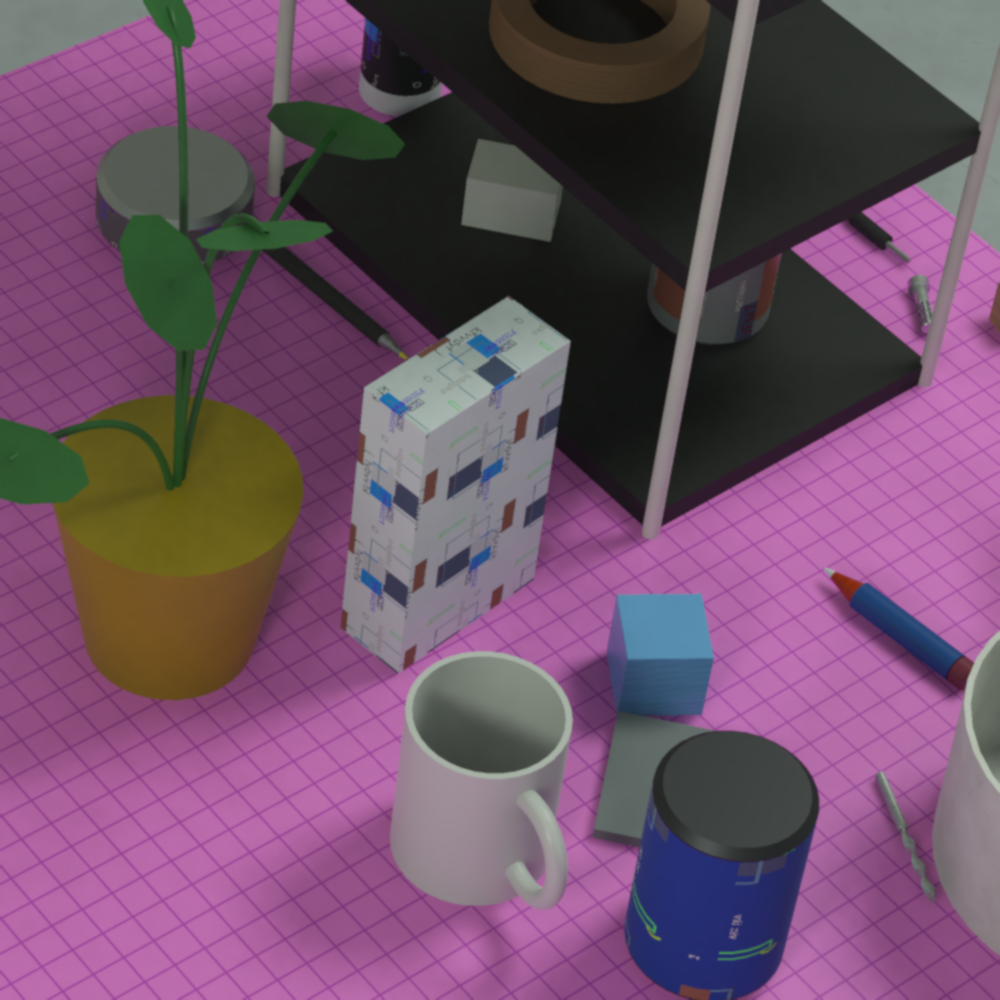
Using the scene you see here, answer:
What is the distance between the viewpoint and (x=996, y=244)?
3017 millimetres

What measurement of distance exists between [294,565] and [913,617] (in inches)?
12.15

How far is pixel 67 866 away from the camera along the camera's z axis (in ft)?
5.491

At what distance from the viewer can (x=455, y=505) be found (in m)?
1.718

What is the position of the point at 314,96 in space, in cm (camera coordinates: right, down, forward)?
(-10.5, -22.9, 207.3)

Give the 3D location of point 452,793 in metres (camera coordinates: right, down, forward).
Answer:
(-0.021, 0.131, 1.628)

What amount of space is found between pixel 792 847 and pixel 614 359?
41.2cm

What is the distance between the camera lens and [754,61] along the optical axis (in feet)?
6.071

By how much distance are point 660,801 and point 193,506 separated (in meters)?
0.267

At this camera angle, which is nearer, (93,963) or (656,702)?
(93,963)

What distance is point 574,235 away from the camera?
199.0cm

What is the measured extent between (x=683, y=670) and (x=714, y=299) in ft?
0.812

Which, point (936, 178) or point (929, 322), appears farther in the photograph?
point (936, 178)

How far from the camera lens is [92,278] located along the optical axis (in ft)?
6.396

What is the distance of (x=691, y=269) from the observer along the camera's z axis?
172.7cm

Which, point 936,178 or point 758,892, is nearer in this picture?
point 758,892

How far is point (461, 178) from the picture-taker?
2014 mm
